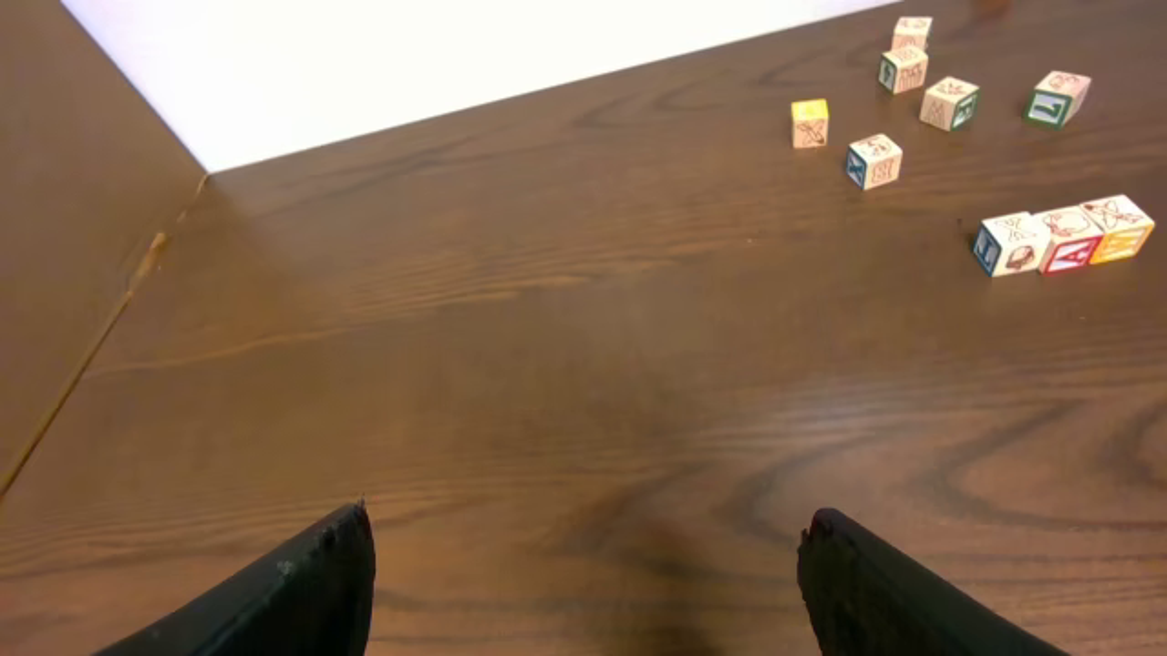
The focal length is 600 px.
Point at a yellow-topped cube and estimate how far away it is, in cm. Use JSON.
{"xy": [808, 112], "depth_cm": 52.4}
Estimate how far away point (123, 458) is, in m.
0.494
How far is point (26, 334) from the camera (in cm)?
53.6
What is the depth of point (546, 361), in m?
0.453
